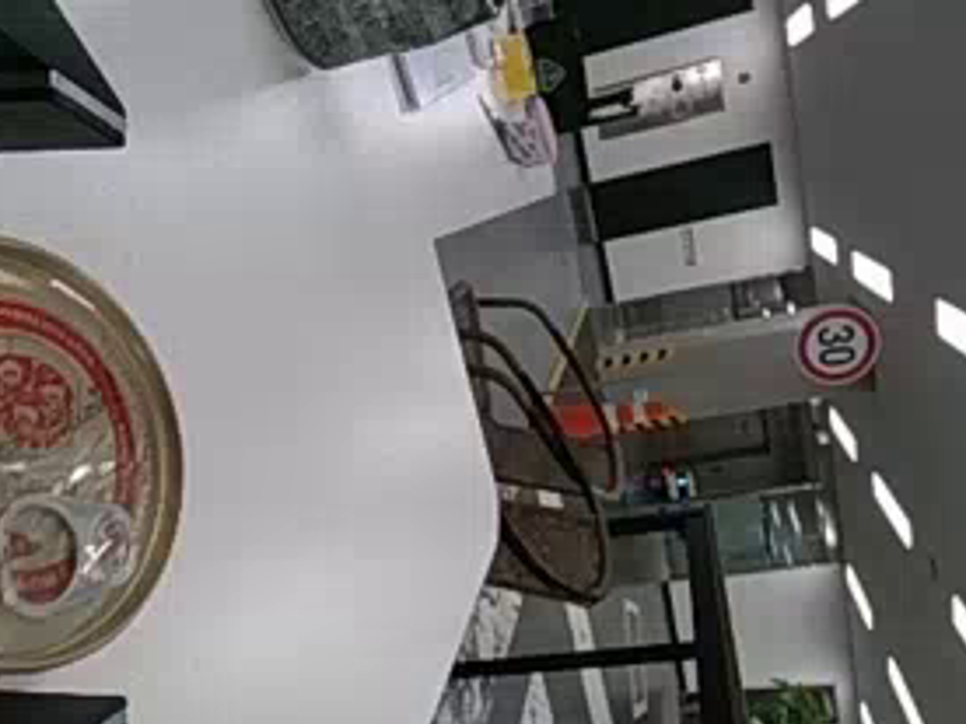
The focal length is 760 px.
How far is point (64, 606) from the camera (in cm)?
13.4
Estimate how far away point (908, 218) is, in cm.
490.8
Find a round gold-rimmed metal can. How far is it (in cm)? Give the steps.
Position in the image: (12, 400)
Edge pixels: (21, 243), (21, 669)
Apparent size = 669 - 243 = 426 px
Actual size ~ 7.4 cm
Depth = focal length * actual size / apparent size = 760 * 7.4 / 426 = 13.2 cm
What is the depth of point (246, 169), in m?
0.276
